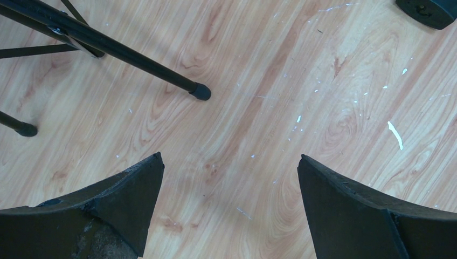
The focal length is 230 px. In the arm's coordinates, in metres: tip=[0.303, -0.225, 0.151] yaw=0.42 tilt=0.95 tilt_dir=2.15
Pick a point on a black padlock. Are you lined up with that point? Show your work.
Black padlock: pixel (434, 13)
Where the gripper would land if lowered straight down: (255, 151)
Offset right in the image ≈ 0.184 m
Offset up in the image ≈ 0.144 m
Image right, in the arm's axes = (cos(yaw), sin(yaw)) = (cos(0.42), sin(0.42)) = (0.913, 0.408)
Image up, in the arm's axes = (-sin(yaw), cos(yaw)) = (-0.408, 0.913)
Move = offset right · image right + offset up · image up = 0.184 · (0.913, 0.408) + 0.144 · (-0.408, 0.913) = (0.109, 0.207) m
Goal = tip + move = (0.303, -0.225) + (0.109, 0.207) = (0.412, -0.018) m
Length of the move = √(0.109² + 0.207²) = 0.234 m
Lined up (within 0.02 m)? 0.234 ≥ 0.02, so no
